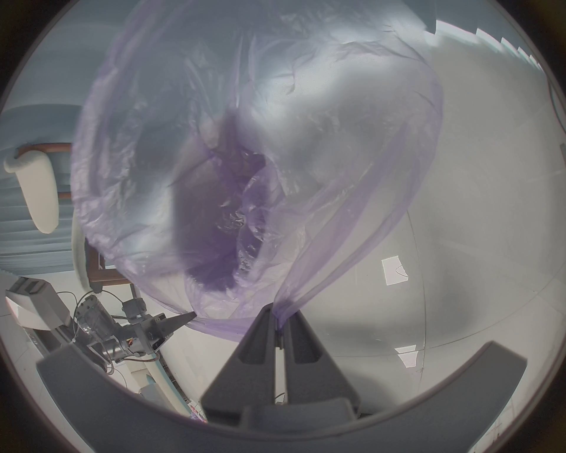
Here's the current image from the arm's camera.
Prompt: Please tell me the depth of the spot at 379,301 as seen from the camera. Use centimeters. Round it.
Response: 25 centimeters

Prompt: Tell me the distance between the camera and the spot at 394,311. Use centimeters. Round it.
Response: 23 centimeters

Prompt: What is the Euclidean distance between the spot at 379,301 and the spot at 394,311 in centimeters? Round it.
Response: 4 centimeters

